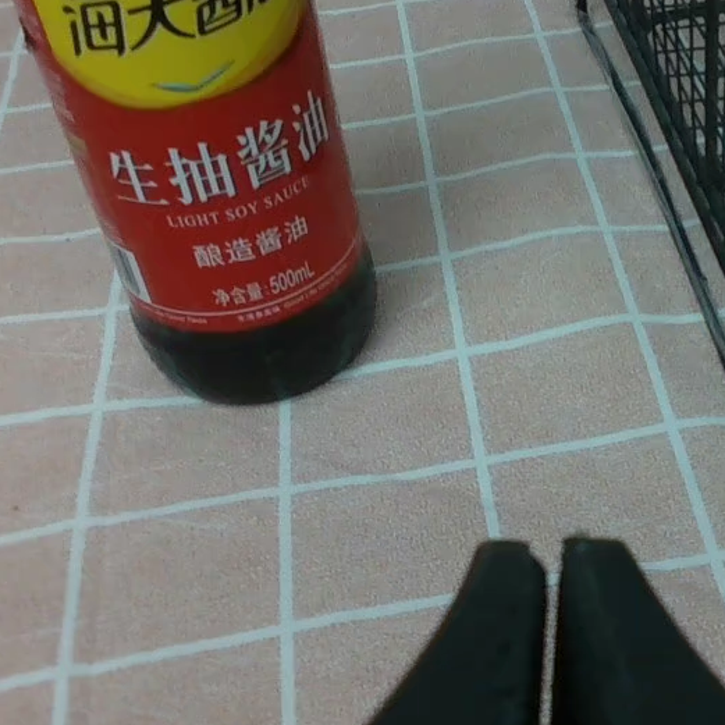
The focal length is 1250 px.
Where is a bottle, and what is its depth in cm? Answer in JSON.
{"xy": [201, 150], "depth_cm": 30.2}
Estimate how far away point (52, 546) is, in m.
0.336
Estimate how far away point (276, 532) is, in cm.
33.6
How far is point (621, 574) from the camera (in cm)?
10.6
